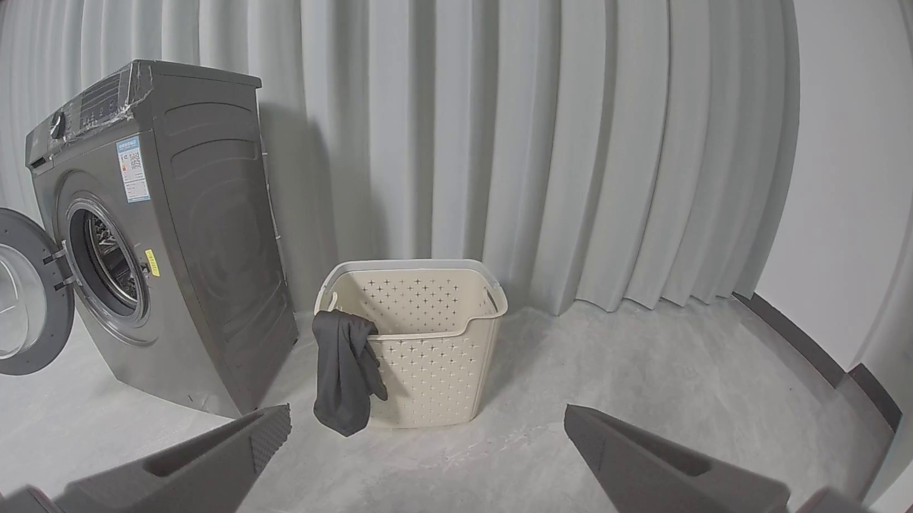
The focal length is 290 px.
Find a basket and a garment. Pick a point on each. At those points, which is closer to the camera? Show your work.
Basket: pixel (431, 338), depth ≈ 53.4 cm
Garment: pixel (343, 370), depth ≈ 48.1 cm
Comparison: 48.1 < 53.4
Closer to the camera: garment
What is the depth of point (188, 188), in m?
0.455
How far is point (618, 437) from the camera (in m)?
0.068
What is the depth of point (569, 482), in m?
0.509
